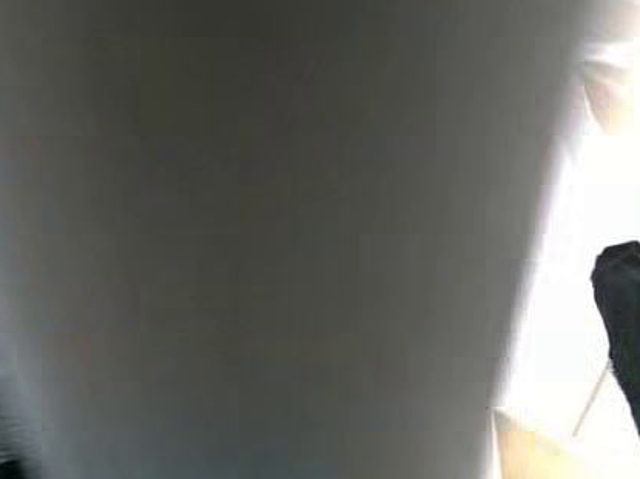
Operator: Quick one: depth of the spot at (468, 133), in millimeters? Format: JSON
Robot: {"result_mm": 51}
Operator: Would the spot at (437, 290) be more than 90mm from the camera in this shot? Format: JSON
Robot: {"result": false}
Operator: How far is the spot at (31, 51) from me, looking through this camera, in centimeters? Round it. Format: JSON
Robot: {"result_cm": 5}
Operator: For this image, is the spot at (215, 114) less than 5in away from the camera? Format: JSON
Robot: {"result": true}
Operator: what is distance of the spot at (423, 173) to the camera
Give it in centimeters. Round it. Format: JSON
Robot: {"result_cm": 5}
